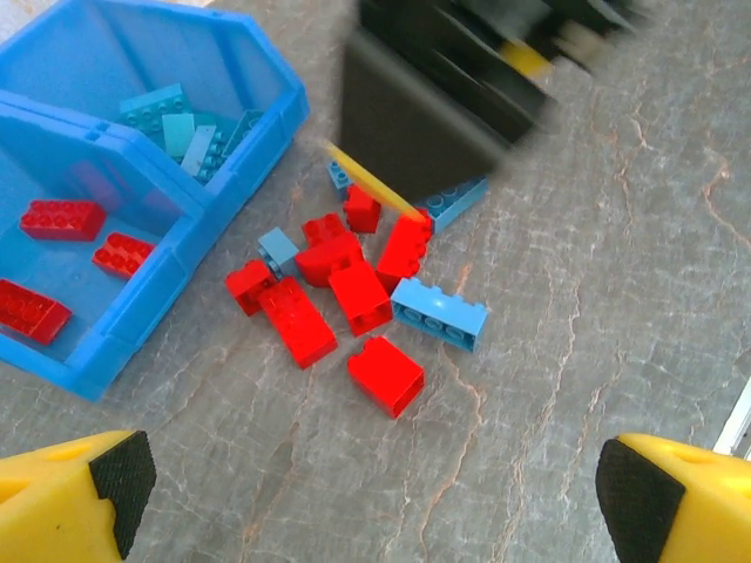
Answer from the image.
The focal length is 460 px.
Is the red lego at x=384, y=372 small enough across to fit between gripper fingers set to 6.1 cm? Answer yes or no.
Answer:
yes
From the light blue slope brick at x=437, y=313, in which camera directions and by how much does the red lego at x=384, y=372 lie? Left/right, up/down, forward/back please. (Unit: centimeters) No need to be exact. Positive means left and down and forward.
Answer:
(4, 4, -2)
